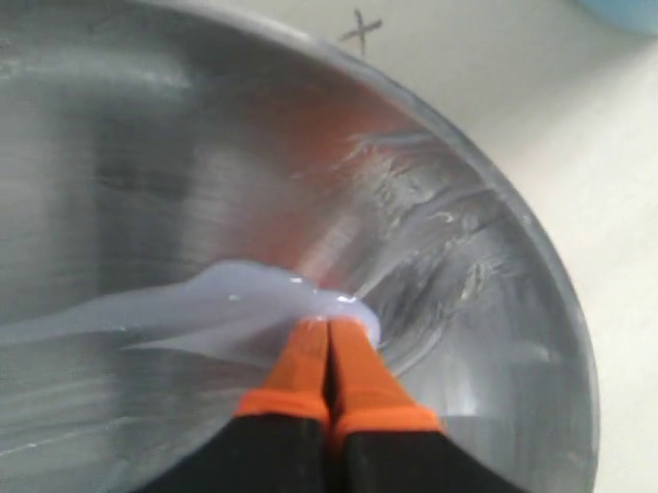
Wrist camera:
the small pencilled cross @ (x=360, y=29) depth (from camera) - 108 millimetres.
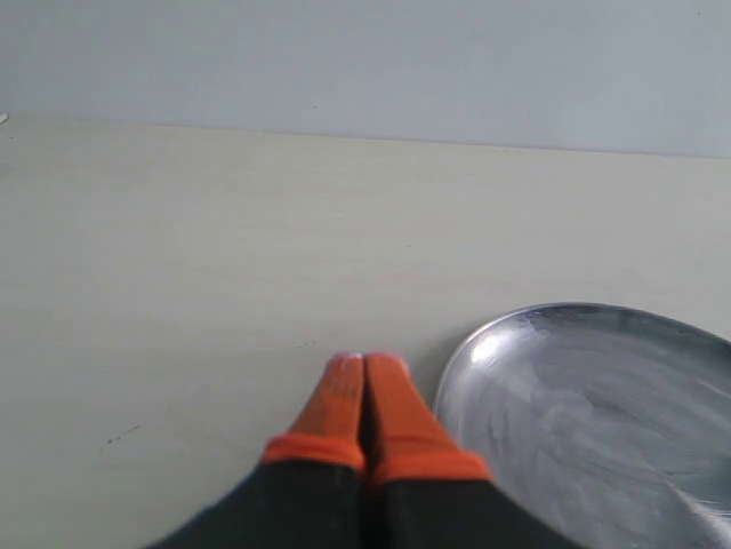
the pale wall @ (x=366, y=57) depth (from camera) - 618 millimetres.
